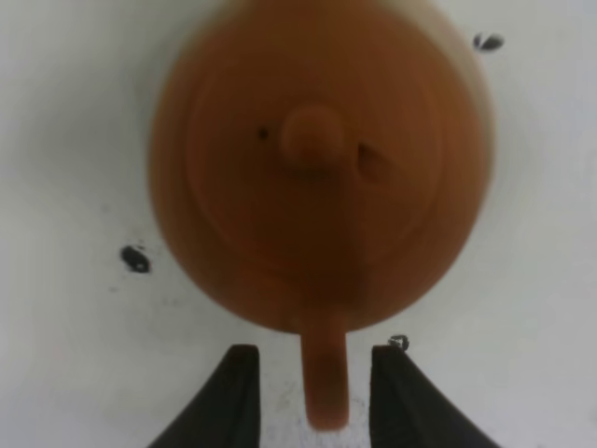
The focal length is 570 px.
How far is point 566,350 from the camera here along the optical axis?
195 millimetres

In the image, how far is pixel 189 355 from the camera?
0.204 metres

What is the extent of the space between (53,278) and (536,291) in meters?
0.170

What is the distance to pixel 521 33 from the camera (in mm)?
189

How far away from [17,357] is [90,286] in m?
0.038

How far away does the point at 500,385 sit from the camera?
0.198 meters

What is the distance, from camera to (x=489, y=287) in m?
0.196

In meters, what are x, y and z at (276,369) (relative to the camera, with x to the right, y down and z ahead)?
(-0.008, 0.052, 0.203)

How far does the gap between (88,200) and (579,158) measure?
0.556 ft

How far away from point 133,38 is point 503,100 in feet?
0.419

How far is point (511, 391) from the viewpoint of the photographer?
19.8 cm

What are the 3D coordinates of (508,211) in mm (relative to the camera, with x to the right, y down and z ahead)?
(71, -4, 194)

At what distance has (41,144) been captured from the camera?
0.203 m

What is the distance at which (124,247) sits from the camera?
203mm

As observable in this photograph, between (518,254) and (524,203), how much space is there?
0.69 inches

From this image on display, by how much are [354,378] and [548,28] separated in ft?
0.442

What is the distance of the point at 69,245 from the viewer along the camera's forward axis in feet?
0.672

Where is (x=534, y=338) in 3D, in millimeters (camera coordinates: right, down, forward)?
(81, 40, 196)
